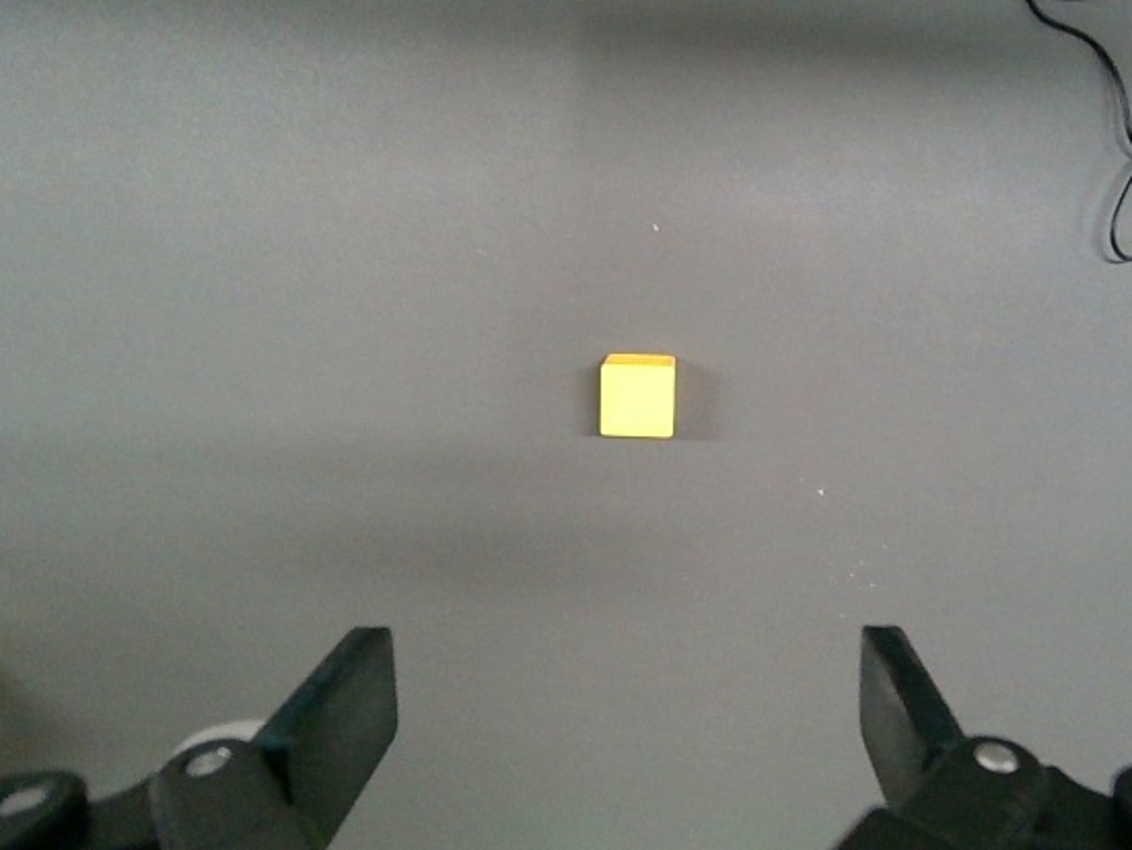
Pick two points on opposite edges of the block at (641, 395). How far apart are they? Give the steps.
Actual size ≈ 5.1 cm
Opposite edges: (601, 394), (675, 397)
Apparent size = sqrt((675 - 601)^2 + (397 - 394)^2) = 74 px
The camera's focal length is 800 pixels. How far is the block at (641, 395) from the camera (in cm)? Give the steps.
Depth = focal length * actual size / apparent size = 800 * 5.1 / 74 = 55.1 cm
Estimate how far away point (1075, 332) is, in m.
0.592
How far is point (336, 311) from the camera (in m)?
0.599
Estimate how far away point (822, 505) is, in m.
0.617
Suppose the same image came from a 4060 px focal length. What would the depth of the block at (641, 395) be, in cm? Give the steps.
Depth = focal length * actual size / apparent size = 4060 * 5.1 / 74 = 279.8 cm
